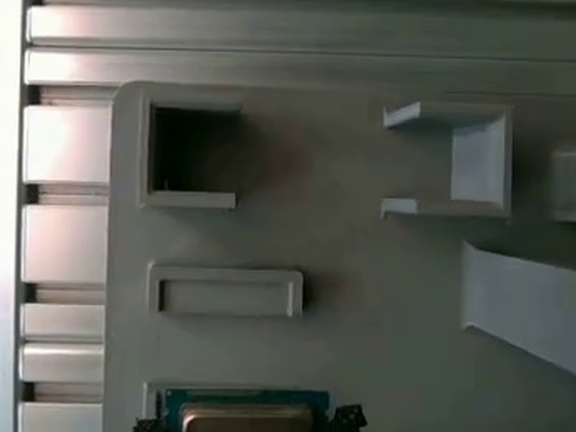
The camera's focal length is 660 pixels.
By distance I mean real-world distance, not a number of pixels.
How far is pixel (434, 197) from pixel (383, 394)? Round it.
Answer: Approximately 3 in.
How far is pixel (543, 347) from pixel (32, 19)? Round it.
Answer: Approximately 9 in.
How far is pixel (85, 22) from pixel (20, 311)? Round it.
Answer: Approximately 5 in.
What's the z-distance of pixel (543, 347) from the camera? Round it.
Answer: Approximately 9 in.
From the camera, how far is pixel (20, 311)? Round it.
Answer: Approximately 10 in.
What's the camera depth reading for pixel (383, 394)? Round it.
Answer: Approximately 11 in.
Work out how far pixel (174, 129) is from the camera's viewpoint. Round it.
Answer: Approximately 10 in.
the depth at pixel (32, 19)? Round it.
Answer: Approximately 10 in.
